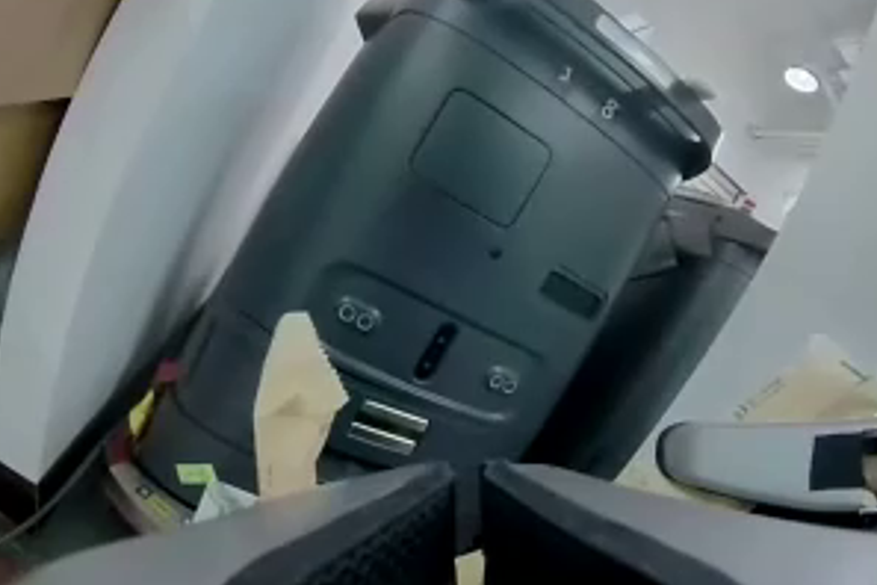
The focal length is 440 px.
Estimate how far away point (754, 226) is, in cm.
83.2
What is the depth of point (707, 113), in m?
0.56
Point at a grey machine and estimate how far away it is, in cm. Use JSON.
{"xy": [488, 196], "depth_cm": 55.9}
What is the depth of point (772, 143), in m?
5.76
